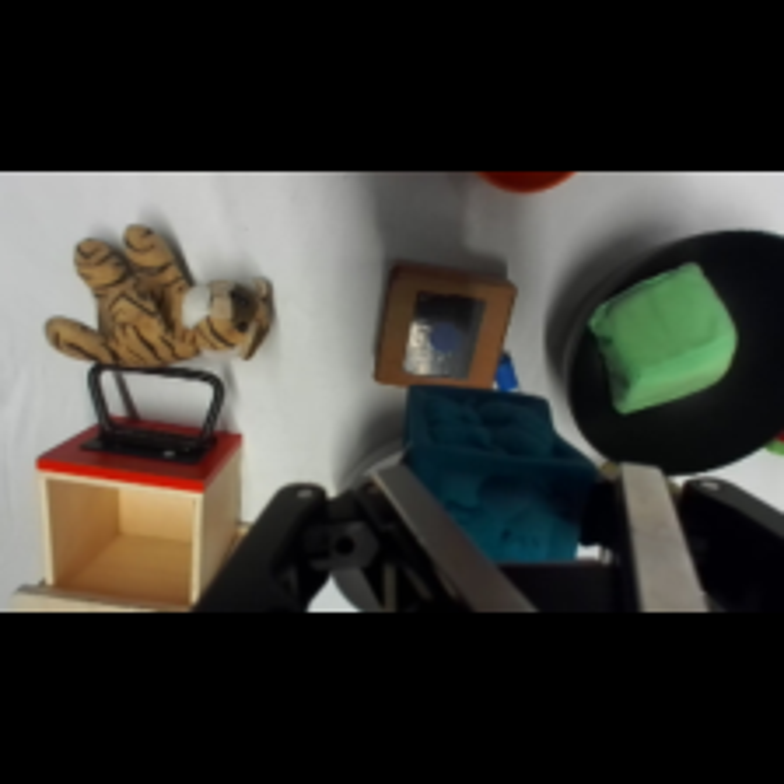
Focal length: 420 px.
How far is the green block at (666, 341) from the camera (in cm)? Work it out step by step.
True span: about 9.4 cm
Edge pixels: (646, 281), (685, 397)
Span in pixels = sqrt((685 - 646)^2 + (397 - 281)^2) = 122 px
Depth = focal length * true span / span in pixels = 420 * 9.4 / 122 = 32.4 cm
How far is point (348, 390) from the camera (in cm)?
36.2
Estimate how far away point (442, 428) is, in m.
0.136
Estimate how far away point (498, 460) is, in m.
0.120
